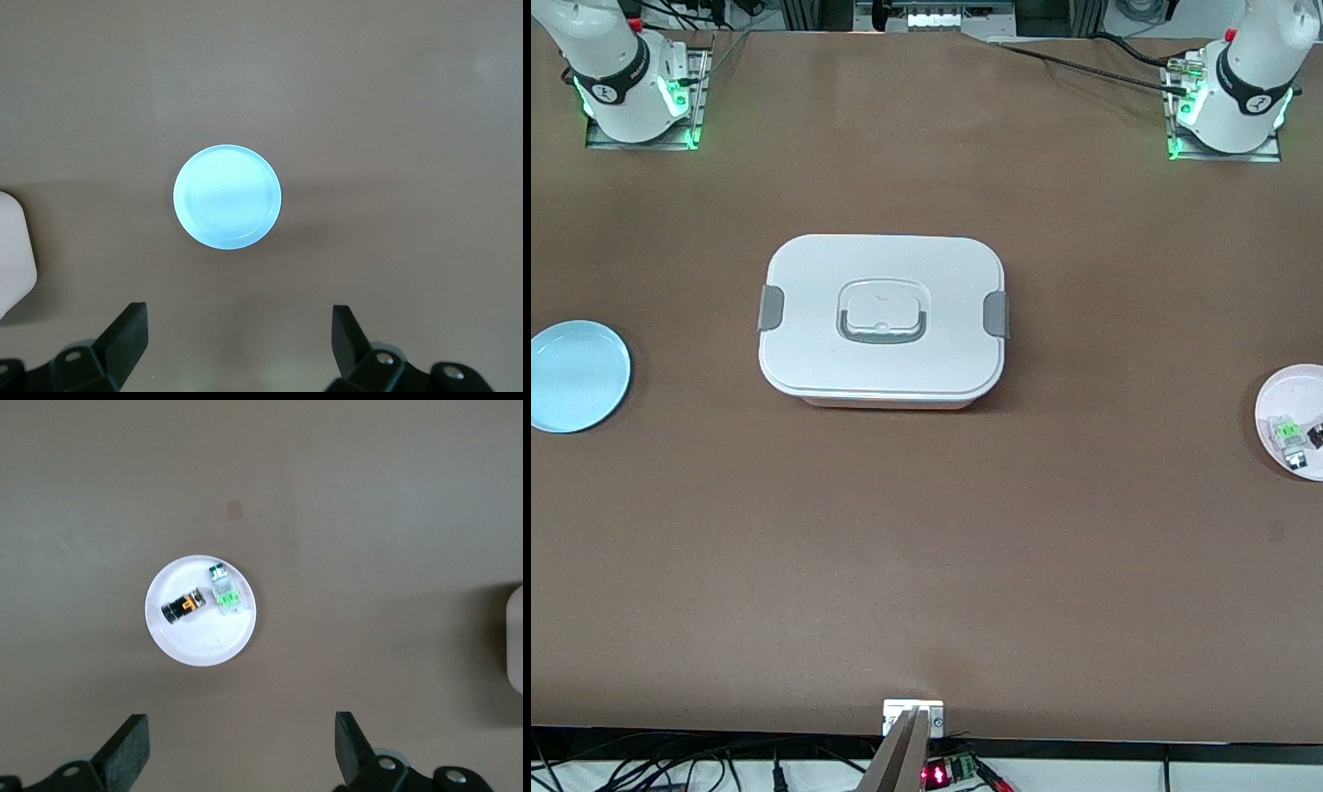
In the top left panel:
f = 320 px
Prompt: The glossy blue plate at (227, 197) is on the left or the right of the end effector?
Response: left

Prompt: What's the forward offset of the glossy blue plate at (227, 197) from the fingertips along the tool axis (centimeters)?
Response: 39.8

